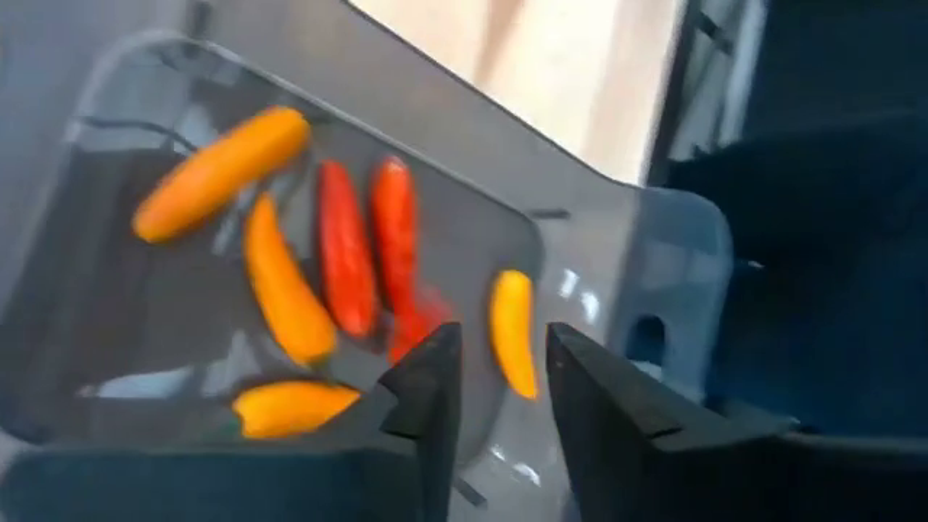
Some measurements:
wondering how long the thin red pepper seen at (350, 283) is
0.06 m
I'd like the distance from the camera to the thin red pepper seen at (350, 283).
0.16 m
